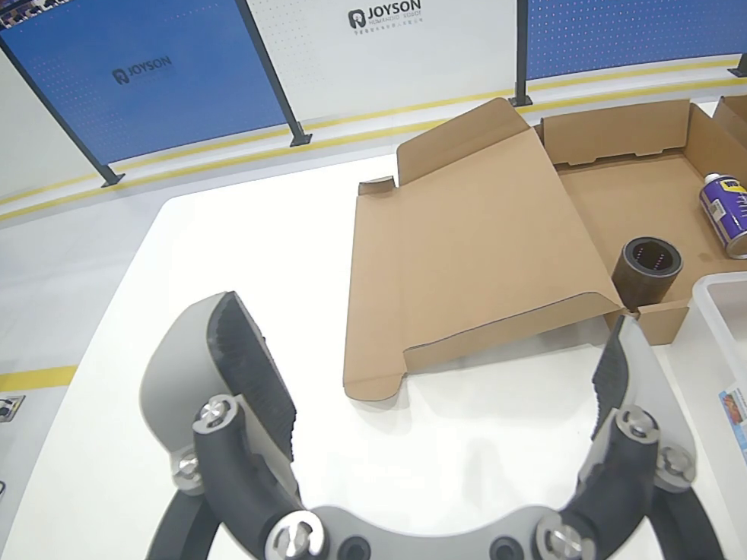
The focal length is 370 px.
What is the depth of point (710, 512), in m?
0.257
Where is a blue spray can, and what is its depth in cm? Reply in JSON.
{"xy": [735, 216], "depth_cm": 37.3}
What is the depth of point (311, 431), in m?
0.344
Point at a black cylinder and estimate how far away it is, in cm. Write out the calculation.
Position in the image: (650, 269)
Opposite edges: (618, 258), (668, 288)
Apparent span = √((668 − 618)² + (288 − 258)²) = 58 px
Actual span ≈ 5.0 cm
Depth = focal length × actual span / apparent span = 370 × 5.0 / 58 = 31.9 cm
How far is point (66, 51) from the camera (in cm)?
193.9
